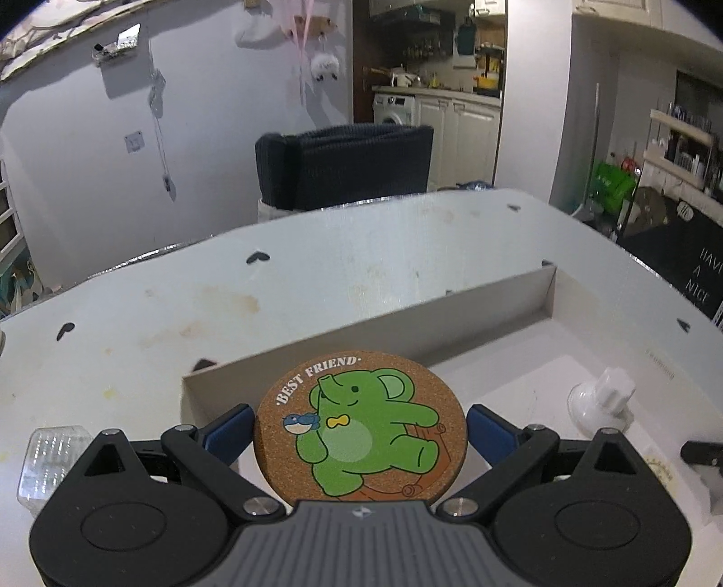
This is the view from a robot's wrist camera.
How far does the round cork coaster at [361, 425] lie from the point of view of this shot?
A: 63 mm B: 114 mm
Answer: B
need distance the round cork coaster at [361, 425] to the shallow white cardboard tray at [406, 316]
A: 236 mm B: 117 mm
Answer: B
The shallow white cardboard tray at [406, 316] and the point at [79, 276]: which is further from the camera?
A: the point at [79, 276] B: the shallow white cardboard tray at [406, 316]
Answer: A
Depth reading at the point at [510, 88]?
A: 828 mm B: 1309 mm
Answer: B
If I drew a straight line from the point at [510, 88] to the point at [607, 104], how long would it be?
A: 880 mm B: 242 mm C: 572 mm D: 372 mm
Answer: C
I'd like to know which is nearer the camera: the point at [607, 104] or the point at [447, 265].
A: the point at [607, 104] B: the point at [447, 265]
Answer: B
